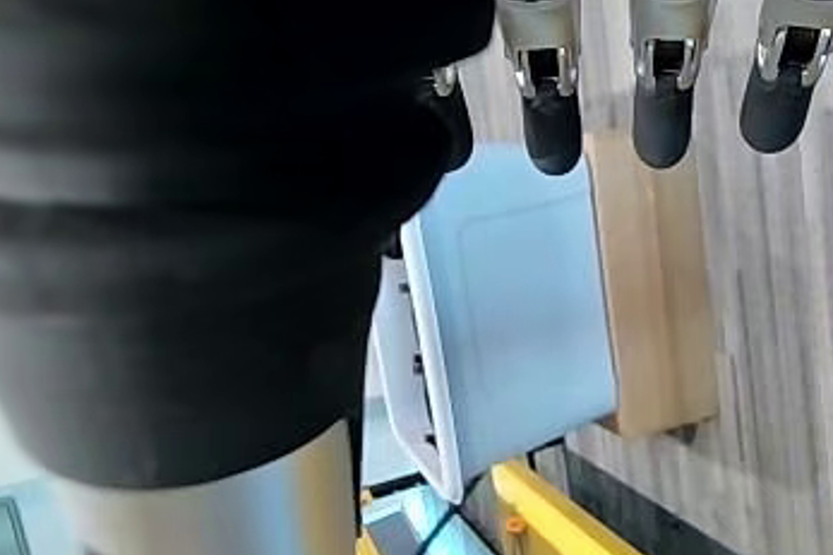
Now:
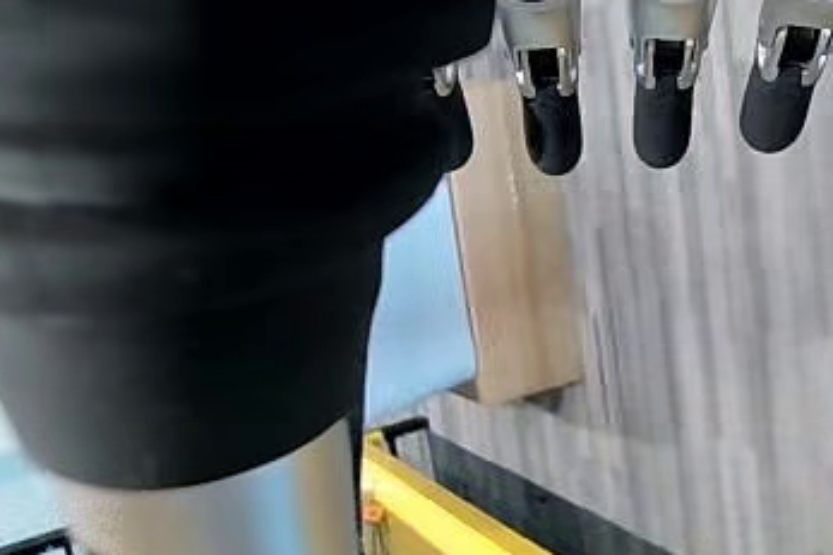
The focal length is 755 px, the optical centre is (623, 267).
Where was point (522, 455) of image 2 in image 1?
[655, 482]
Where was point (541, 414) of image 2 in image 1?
[675, 445]
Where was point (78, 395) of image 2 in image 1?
on the gripper
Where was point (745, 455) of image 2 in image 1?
out of view
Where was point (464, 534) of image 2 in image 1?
out of view
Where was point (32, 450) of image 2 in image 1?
on the gripper
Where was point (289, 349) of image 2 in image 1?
on the gripper
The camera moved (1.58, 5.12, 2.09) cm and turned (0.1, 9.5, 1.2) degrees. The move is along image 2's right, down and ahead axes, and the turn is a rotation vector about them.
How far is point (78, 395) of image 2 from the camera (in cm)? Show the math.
In image 1: it moves with the camera, so can't triangulate
Depth: about 5.6 cm
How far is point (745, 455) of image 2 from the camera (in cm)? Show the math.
In image 1: out of view, so can't triangulate
Depth: about 82.0 cm
